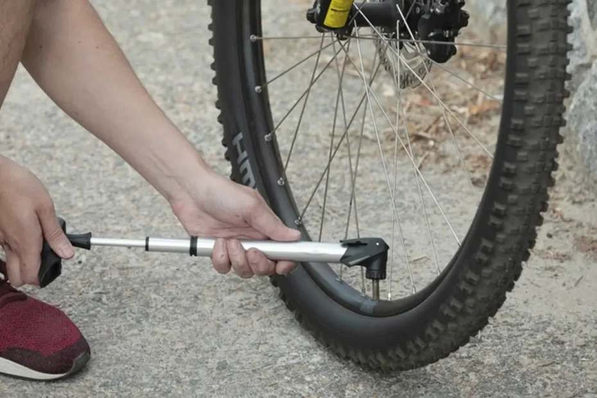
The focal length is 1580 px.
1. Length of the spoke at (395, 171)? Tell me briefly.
0.27 m or so.
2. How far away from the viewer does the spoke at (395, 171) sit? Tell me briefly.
Approximately 1.59 m.
